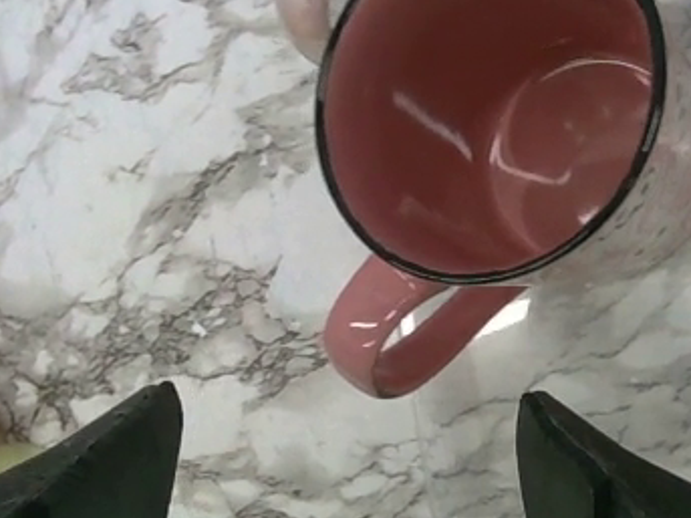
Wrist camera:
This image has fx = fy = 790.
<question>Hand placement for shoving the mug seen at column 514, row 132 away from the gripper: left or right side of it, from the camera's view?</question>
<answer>Left</answer>
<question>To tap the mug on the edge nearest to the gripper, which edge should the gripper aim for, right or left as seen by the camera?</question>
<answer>Left</answer>
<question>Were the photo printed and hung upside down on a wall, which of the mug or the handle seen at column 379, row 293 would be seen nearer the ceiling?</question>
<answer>The handle</answer>
